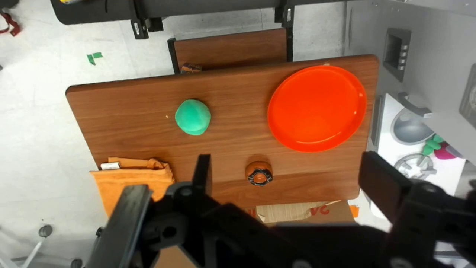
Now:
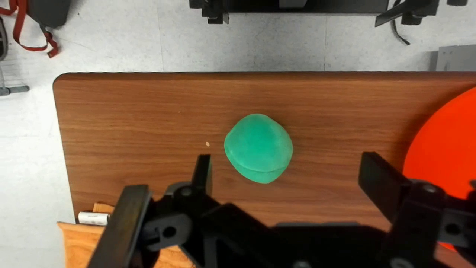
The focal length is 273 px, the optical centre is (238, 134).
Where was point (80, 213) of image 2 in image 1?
[101, 164]
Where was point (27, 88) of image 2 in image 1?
[1, 67]
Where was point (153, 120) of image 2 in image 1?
[132, 107]
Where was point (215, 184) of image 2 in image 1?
[176, 136]
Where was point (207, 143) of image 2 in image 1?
[166, 116]
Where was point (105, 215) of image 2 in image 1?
[117, 163]
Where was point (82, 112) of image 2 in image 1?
[88, 108]
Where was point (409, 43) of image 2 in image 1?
out of view
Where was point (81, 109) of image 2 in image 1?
[87, 107]
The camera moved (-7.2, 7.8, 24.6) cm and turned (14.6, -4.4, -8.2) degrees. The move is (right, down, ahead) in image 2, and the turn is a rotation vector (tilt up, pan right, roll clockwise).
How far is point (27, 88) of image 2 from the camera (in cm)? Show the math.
Same point in image 1: (1, 67)
Lens distortion: small
Corrected for the turn = (1, 67) rotated by (-14.6, 4.4, 8.2) degrees = (50, 111)
Disparity in x = 50 - 27 = 23 px
Pixels from centre = 50 - 238 = -188 px
Depth = (focal length * move right - pixels from centre * move ahead) / disparity = (273 * (-7.2) - (-188) * 24.6) / 23 = (-1965.6 - (-4624.8)) / 23 = 2659.2 / 23 = 115.6 cm
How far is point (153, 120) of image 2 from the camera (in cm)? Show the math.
Same point in image 1: (132, 107)
Lens distortion: small
Corrected for the turn = (132, 107) rotated by (-14.6, 4.4, 8.2) degrees = (155, 163)
Disparity in y = 163 - 120 = 43 px
Pixels from centre = 163 - 134 = 29 px
Depth = (focal length * move down - pixels from centre * move ahead) / disparity = (273 * 7.8 - 29 * 24.6) / 43 = (2129.4 - 713.4) / 43 = 1416 / 43 = 32.9 cm
